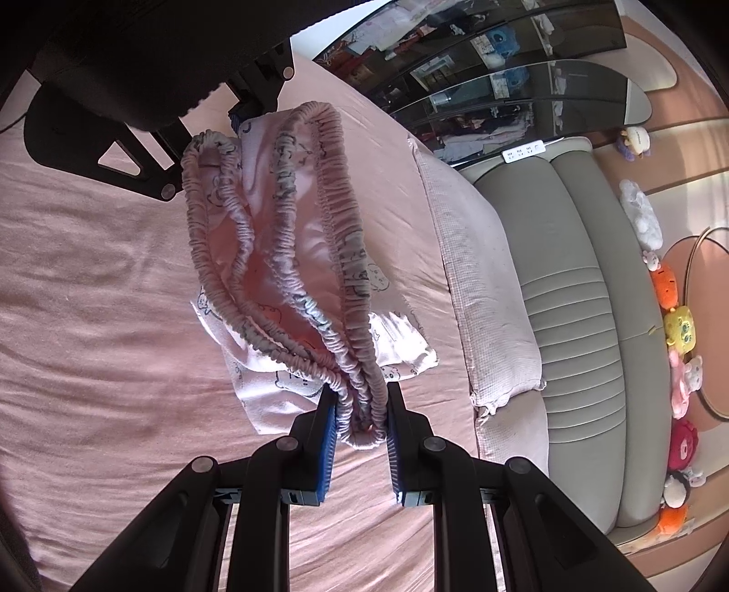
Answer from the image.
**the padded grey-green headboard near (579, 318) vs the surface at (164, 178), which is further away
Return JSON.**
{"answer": "padded grey-green headboard near (579, 318)"}

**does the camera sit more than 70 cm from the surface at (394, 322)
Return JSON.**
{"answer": false}

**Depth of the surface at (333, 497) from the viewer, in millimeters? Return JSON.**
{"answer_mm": 227}

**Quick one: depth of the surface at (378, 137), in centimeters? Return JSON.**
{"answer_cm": 53}

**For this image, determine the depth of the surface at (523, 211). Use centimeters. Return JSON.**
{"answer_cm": 82}

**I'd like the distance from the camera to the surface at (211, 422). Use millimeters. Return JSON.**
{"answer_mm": 172}

